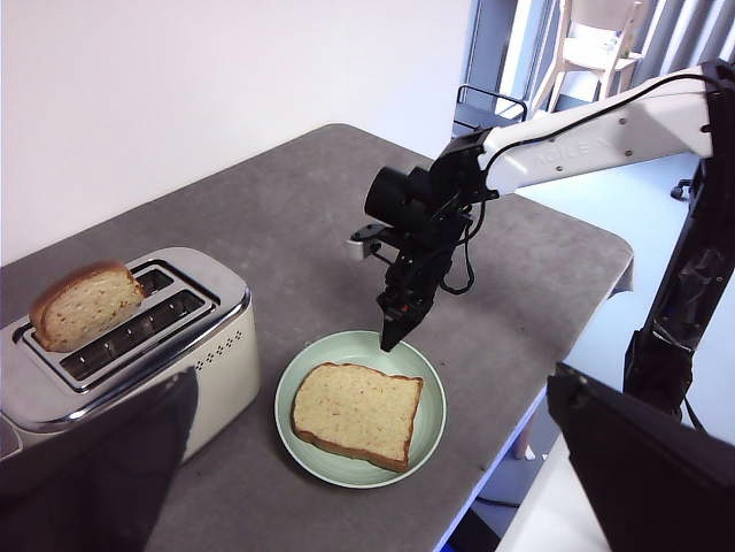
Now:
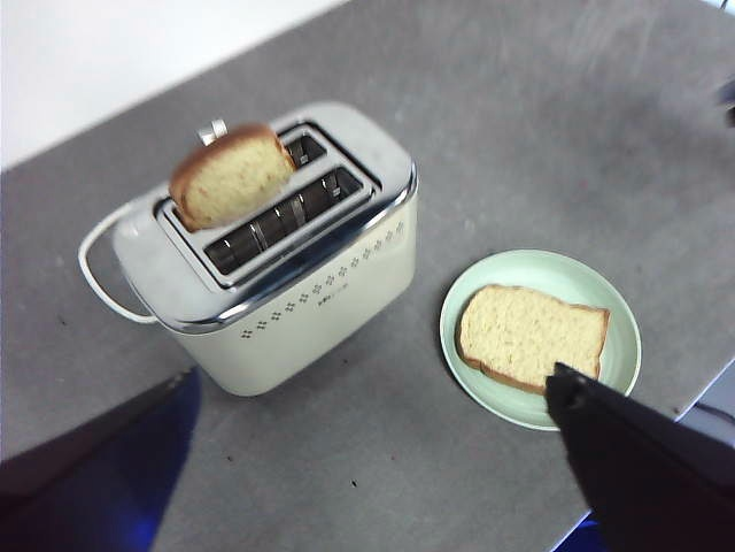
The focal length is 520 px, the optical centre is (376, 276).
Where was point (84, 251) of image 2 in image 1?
out of view
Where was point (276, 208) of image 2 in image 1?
[127, 327]
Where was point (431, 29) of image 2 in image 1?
[269, 202]
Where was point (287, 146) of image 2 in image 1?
[139, 278]
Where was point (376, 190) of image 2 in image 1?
[215, 305]
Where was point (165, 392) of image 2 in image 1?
on the gripper
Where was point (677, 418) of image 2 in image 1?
[483, 476]
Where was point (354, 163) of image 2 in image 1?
[197, 287]
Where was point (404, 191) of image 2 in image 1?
[239, 305]
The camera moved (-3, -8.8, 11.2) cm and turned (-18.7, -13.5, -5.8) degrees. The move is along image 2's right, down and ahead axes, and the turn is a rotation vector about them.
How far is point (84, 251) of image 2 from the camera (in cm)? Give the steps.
Match in image 1: out of view, so can't triangulate
Depth by eye ≈ 63.5 cm
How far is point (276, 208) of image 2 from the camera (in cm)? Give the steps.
Match in image 1: (127, 327)
Lens distortion: small
Corrected for the turn = (127, 327) rotated by (18.7, 13.5, 5.8) degrees = (265, 139)
Disparity in y = 139 − 208 = -69 px
Pixels from centre = 139 − 276 = -137 px
Depth = (focal length × move down − pixels from centre × move ahead) ÷ disparity = (520 × (-8.8) − (-137) × 11.2) ÷ (-69) = (-4576 − (-1534.4)) ÷ (-69) = -3041.6 ÷ (-69) = 44.1 cm
